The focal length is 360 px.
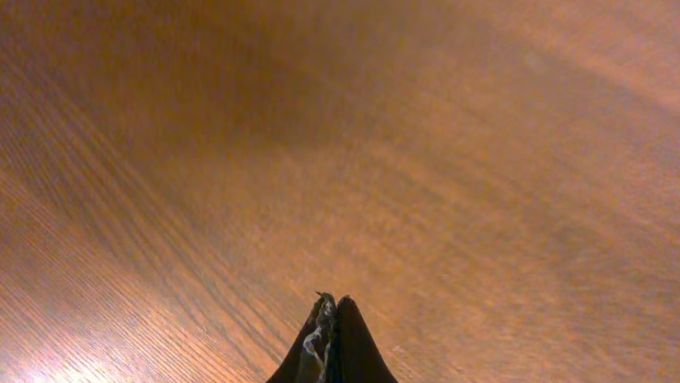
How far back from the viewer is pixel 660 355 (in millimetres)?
189

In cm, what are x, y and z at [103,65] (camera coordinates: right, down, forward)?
(-17.8, -9.5, 26.7)

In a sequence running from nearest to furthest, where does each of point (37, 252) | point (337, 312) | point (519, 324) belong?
point (337, 312) → point (519, 324) → point (37, 252)

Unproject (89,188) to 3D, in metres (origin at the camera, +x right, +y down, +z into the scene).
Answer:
(-0.171, -0.002, 0.242)

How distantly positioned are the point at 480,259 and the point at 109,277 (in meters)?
0.231

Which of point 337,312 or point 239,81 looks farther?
point 239,81

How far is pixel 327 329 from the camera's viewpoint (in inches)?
2.92

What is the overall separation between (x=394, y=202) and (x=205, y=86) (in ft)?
0.516

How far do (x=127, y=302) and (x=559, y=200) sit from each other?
274mm

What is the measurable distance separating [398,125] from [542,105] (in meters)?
0.097

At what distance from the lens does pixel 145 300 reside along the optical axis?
219 mm

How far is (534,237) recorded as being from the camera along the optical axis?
21.1 centimetres

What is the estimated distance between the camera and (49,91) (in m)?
0.265

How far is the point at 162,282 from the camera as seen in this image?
22.1 centimetres

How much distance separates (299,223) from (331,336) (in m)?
0.156

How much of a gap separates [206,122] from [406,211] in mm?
149

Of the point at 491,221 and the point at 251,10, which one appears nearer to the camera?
the point at 491,221

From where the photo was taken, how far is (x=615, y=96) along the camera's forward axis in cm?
23.4

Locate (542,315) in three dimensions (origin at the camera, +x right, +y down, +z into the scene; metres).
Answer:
(0.114, 0.070, 0.199)

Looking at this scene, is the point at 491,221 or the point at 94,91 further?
the point at 94,91

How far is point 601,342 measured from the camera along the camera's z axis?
19.2 centimetres

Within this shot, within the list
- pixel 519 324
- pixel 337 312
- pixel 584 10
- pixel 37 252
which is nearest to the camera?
pixel 337 312

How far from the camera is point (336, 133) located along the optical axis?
240 millimetres
